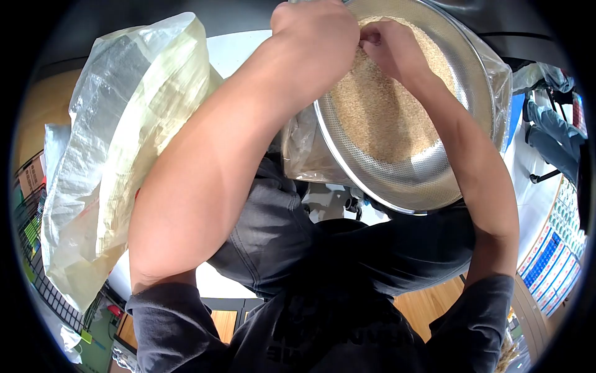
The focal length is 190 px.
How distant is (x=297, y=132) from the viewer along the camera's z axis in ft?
0.972

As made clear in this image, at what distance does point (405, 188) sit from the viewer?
1.002ft

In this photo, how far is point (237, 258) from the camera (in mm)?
224

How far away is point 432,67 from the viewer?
9.79 inches

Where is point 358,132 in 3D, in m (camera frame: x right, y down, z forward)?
(0.095, -0.091, 0.298)

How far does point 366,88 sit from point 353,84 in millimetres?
24

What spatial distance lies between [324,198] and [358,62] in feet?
1.716

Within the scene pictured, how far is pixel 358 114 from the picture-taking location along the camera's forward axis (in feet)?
0.941

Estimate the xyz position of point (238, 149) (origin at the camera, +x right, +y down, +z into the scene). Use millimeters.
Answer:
(-39, -23, 111)

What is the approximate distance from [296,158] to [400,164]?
19.4cm

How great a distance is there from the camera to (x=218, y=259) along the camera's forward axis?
21.9cm

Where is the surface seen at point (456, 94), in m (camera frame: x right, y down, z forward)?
(0.333, -0.200, 0.271)

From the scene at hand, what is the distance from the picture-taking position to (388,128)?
295 millimetres

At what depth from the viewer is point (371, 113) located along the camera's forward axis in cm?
28.6

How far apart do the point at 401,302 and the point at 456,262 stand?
80.1 cm

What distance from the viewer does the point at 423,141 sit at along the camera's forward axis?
1.009ft
